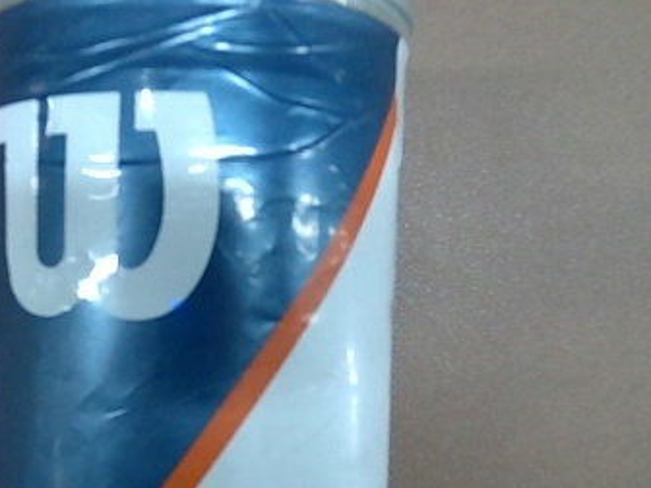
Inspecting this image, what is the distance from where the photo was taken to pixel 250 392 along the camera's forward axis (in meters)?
0.10

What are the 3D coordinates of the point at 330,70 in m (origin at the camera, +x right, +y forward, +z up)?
(0.000, 0.107, 0.024)

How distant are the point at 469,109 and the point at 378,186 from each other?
76mm

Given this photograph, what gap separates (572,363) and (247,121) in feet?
0.38

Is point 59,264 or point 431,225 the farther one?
point 431,225

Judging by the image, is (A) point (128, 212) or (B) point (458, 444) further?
(B) point (458, 444)

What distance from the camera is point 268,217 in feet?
0.34

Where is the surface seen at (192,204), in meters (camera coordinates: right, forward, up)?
(-0.018, 0.100, 0.005)

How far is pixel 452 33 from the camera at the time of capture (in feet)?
0.59

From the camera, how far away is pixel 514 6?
18.4 cm

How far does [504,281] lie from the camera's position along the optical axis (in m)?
0.18

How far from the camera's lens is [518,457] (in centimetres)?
18.1

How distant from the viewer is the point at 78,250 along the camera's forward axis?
0.327ft

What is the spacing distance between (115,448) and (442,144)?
0.363 ft

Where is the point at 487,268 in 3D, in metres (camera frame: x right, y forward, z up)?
(0.037, 0.181, -0.006)

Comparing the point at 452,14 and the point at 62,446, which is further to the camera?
the point at 452,14

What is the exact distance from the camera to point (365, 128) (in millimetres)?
111

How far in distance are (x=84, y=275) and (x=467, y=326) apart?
105 mm

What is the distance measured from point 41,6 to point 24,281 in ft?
0.12

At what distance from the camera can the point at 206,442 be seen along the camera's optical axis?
0.328 ft

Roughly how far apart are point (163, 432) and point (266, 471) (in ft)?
0.05
